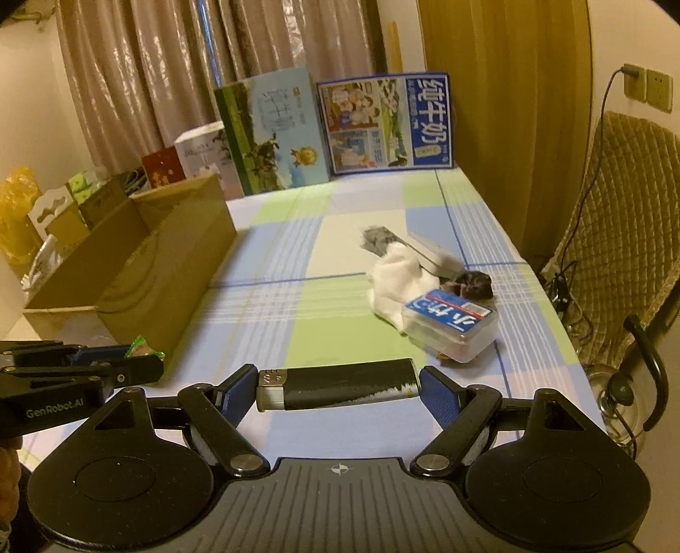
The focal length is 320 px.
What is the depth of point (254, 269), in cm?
47.8
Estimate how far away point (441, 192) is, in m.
0.57
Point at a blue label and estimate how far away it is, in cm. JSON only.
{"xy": [440, 306], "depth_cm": 29.5}
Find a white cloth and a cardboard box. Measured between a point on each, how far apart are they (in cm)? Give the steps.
White cloth: at (398, 277), depth ≈ 34.5 cm
Cardboard box: at (140, 273), depth ≈ 31.0 cm
Offset in the image plane ≈ 29.0 cm
Depth offset = 34.5 - 31.0 = 3.5 cm
Straight-line distance = √(offset in the image plane² + depth offset²) = √(29.0² + 3.5²) = 29.2 cm
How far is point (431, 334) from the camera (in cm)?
28.5
